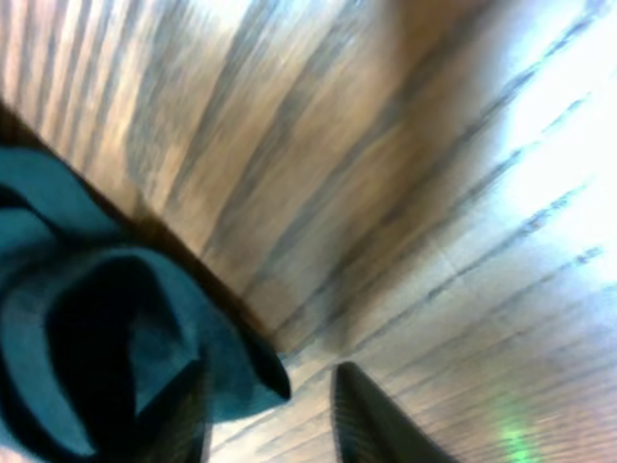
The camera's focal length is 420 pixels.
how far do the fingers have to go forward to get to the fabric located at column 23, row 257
10 mm
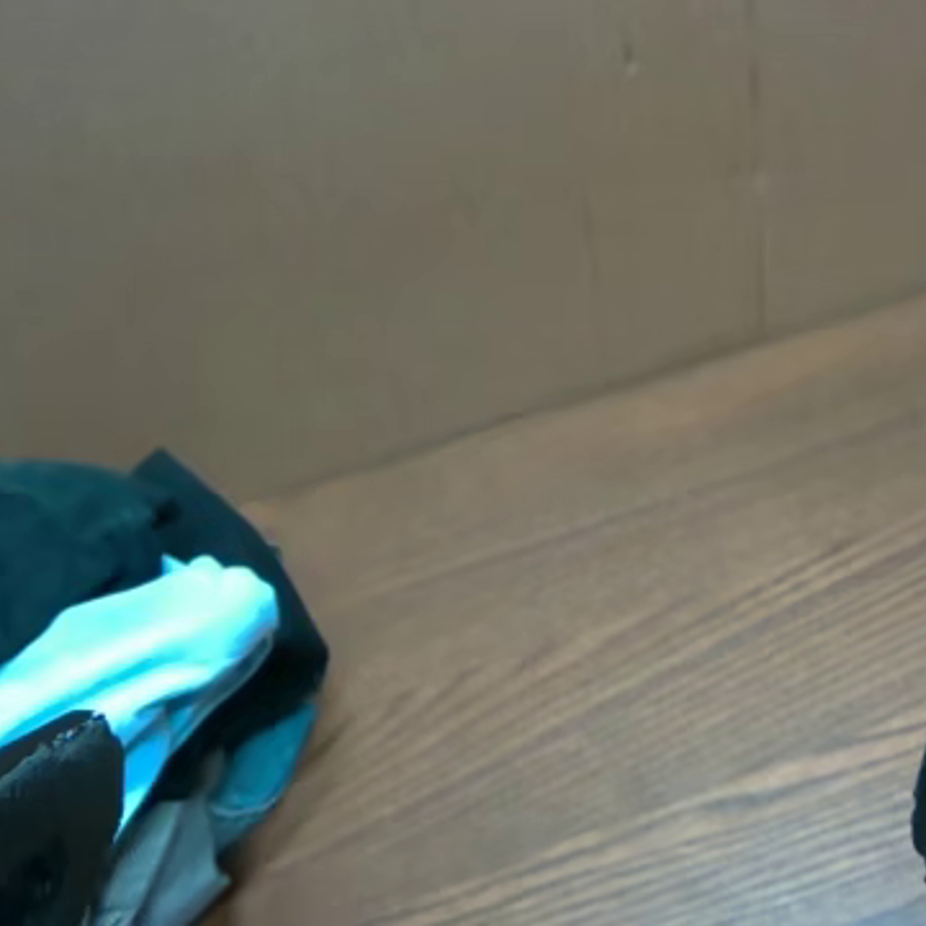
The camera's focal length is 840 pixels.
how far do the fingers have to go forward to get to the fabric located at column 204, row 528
297 mm
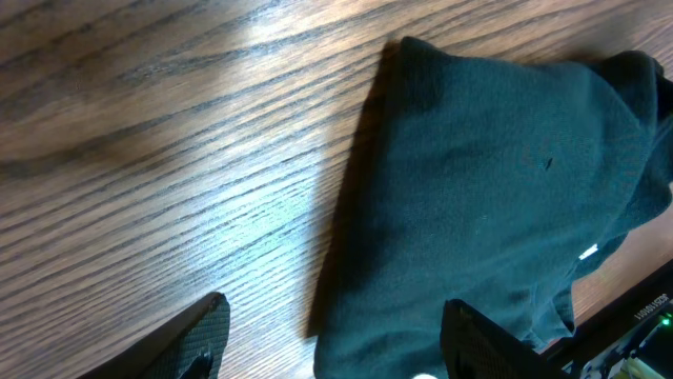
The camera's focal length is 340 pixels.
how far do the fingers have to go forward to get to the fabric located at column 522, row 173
67 mm
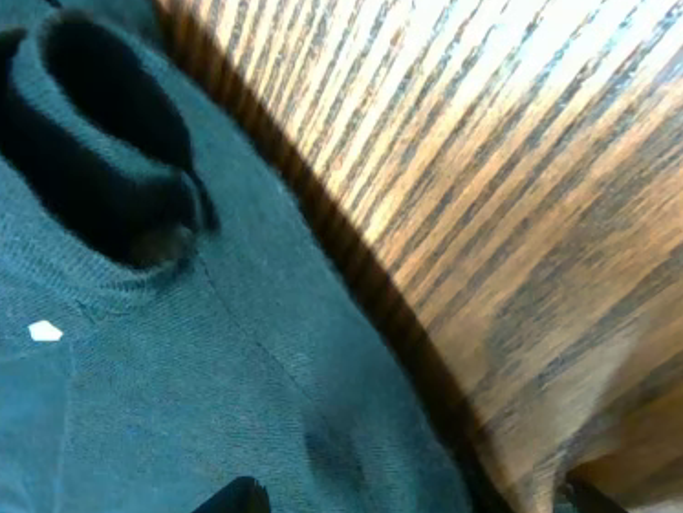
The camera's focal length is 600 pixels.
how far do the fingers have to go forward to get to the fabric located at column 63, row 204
13 mm
